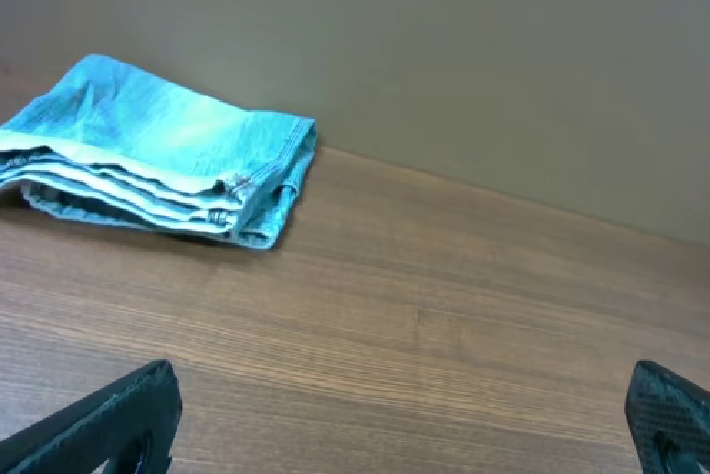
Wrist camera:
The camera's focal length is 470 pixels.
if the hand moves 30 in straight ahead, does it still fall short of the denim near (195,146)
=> No.
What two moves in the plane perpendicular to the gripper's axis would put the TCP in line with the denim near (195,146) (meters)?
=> Left by 0.211 m, down by 0.064 m.
